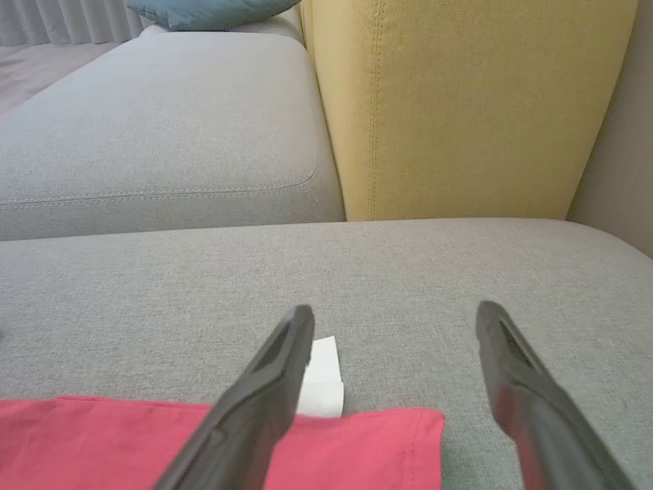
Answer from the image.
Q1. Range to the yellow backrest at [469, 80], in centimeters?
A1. approx. 40.8 centimeters

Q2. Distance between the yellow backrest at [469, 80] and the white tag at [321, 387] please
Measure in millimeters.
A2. approx. 344 millimeters

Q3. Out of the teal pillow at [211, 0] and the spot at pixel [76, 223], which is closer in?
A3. the spot at pixel [76, 223]

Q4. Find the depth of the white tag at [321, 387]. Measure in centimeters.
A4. approx. 21.8 centimeters

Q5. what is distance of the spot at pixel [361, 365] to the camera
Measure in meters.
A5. approx. 0.231 meters

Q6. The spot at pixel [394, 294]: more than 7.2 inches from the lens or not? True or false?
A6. true

